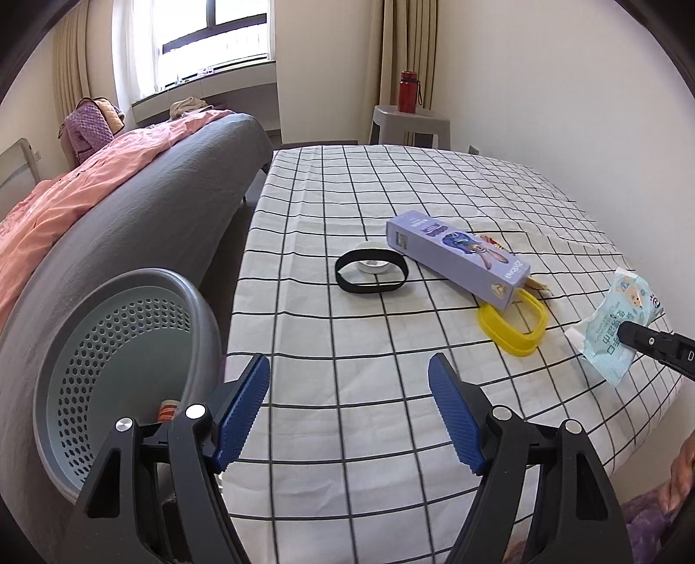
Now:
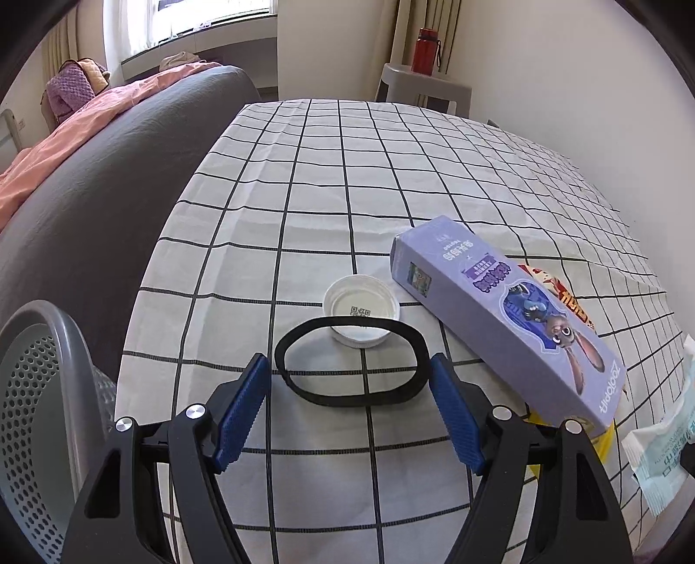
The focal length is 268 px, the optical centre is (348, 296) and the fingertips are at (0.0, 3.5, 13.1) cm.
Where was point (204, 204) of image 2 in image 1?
[273, 212]
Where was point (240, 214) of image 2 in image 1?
[298, 219]
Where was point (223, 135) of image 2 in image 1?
[269, 173]
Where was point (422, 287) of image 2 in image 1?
[403, 244]
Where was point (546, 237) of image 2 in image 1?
[490, 220]
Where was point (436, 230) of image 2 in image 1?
[408, 216]
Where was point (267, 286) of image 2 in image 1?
[321, 250]
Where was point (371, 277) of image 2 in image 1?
[376, 242]
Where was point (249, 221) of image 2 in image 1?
[304, 221]
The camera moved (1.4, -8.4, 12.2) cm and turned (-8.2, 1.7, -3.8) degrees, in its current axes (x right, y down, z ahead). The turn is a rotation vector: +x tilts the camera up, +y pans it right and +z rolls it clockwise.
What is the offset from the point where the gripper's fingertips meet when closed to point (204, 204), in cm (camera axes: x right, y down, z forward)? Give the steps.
Match in image 1: (273, 212)
Lens distortion: too large to triangulate
Depth ~ 17.0 cm
Right of the camera ~ -10.8 cm
Down from the camera ~ -6.9 cm
Offset = (right, down, depth) - fingertips = (-10.8, -6.9, 17.0) - (0.0, 3.5, 13.1) = (-10.8, -10.4, 3.9) cm
Between the fingers? no
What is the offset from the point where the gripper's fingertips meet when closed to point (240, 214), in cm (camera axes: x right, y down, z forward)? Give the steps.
Match in image 1: (298, 219)
Lens distortion: too large to triangulate
Depth ~ 17.3 cm
Right of the camera ~ -7.7 cm
Down from the camera ~ -5.8 cm
Offset = (right, down, depth) - fingertips = (-7.7, -5.8, 17.3) - (0.0, 3.5, 13.1) = (-7.7, -9.3, 4.2) cm
Between the fingers? no
